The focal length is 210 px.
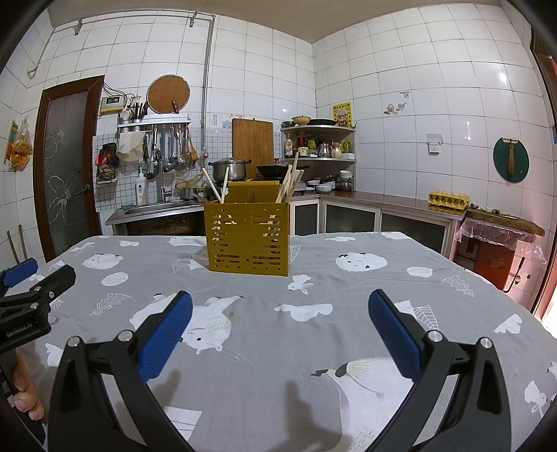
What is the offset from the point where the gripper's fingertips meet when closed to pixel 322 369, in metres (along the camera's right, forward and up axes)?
(0.042, 0.047, -0.103)

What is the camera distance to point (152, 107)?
1.28 meters

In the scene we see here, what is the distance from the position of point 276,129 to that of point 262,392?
7.198 ft

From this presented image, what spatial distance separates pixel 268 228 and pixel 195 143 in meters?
1.56

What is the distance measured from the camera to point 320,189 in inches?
72.86

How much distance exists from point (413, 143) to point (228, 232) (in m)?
1.80

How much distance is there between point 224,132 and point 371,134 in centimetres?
137.4

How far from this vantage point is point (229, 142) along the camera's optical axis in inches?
69.45

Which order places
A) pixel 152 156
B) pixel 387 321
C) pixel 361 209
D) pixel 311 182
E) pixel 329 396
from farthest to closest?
1. pixel 311 182
2. pixel 361 209
3. pixel 152 156
4. pixel 329 396
5. pixel 387 321

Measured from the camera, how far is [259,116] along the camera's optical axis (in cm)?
188.1

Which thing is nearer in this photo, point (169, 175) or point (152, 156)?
point (152, 156)

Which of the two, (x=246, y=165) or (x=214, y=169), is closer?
(x=214, y=169)

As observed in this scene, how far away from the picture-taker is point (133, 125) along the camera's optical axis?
116.8 centimetres

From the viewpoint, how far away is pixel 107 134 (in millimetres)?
1122

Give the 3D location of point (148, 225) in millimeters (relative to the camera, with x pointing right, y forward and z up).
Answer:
(-759, 1078, 17)

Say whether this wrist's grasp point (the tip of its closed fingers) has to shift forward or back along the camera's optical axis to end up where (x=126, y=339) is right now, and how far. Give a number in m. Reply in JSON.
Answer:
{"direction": "back", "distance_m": 0.072}

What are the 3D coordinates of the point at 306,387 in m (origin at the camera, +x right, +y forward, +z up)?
(0.025, 0.155, -0.145)

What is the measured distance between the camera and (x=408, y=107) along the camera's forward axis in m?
1.40

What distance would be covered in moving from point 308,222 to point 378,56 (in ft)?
6.02

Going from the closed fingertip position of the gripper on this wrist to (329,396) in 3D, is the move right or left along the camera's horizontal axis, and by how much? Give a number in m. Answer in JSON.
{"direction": "right", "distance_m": 0.043}

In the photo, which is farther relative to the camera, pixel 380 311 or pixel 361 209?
pixel 361 209

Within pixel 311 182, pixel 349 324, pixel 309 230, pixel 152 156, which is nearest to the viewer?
pixel 349 324

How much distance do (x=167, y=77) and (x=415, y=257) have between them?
78.68 inches

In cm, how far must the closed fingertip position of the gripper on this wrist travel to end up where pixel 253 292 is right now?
20.7

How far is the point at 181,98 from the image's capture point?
140.0 cm

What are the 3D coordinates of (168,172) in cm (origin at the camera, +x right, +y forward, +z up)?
(-85.7, 146.4, 43.2)

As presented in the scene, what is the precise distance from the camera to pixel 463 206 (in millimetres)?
1018
